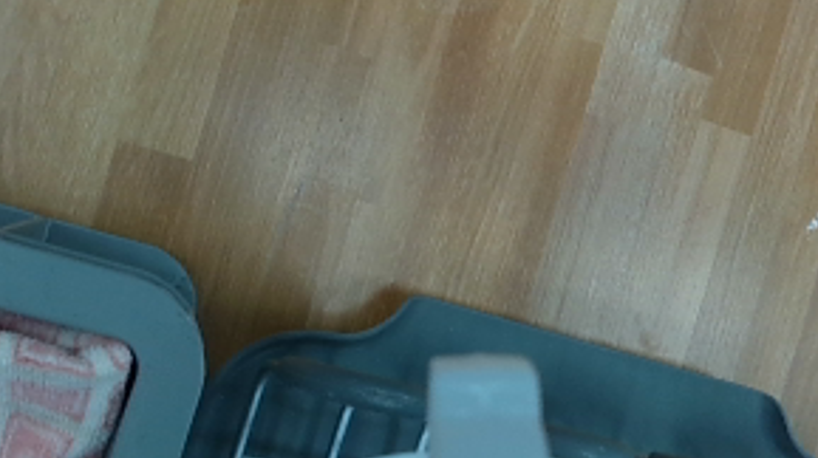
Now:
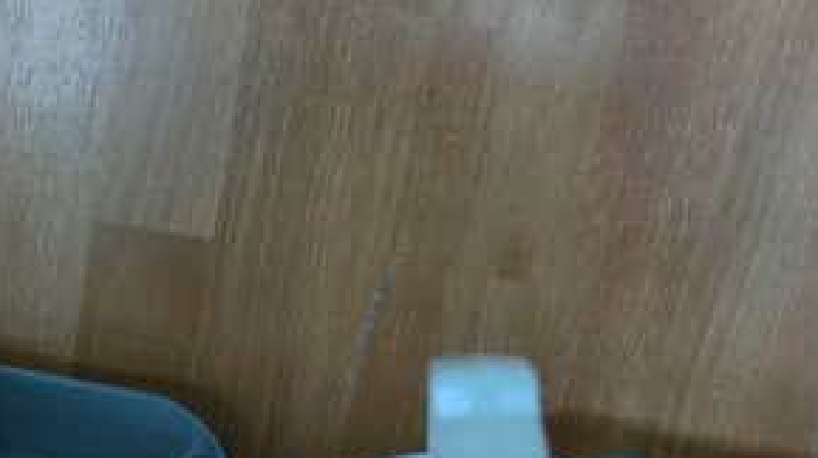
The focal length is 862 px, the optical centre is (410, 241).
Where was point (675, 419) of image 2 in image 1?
[454, 293]
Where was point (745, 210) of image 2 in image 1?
[497, 176]
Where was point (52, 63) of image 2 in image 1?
[105, 46]
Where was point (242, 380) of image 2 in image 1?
[200, 251]
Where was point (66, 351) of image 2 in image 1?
[87, 222]
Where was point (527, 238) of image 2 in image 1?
[380, 180]
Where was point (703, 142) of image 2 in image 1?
[477, 136]
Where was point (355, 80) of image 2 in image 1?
[289, 76]
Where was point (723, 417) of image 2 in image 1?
[480, 293]
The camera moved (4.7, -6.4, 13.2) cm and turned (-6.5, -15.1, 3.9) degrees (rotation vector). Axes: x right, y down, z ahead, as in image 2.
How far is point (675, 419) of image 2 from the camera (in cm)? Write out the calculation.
Same point in image 1: (454, 293)
Lens distortion: small
Corrected for the turn = (454, 293) rotated by (6.5, 15.1, -3.9) degrees = (691, 183)
Shift in y = 183 − 419 = -236 px
Pixels from centre = 183 − 241 = -58 px
Depth = (focal length × move down − pixels from centre × move ahead) ÷ shift = (862 × (-6.4) − (-58) × 13.2) ÷ (-236) = (-5516.8 − (-765.6)) ÷ (-236) = -4751.2 ÷ (-236) = 20.1 cm
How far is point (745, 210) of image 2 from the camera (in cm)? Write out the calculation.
Same point in image 1: (497, 176)
Lens distortion: small
Corrected for the turn = (497, 176) rotated by (6.5, 15.1, -3.9) degrees = (733, 54)
Shift in y = 54 − 210 = -156 px
Pixels from centre = 54 − 241 = -187 px
Depth = (focal length × move down − pixels from centre × move ahead) ÷ shift = (862 × (-6.4) − (-187) × 13.2) ÷ (-156) = (-5516.8 − (-2468.4)) ÷ (-156) = -3048.4 ÷ (-156) = 19.5 cm
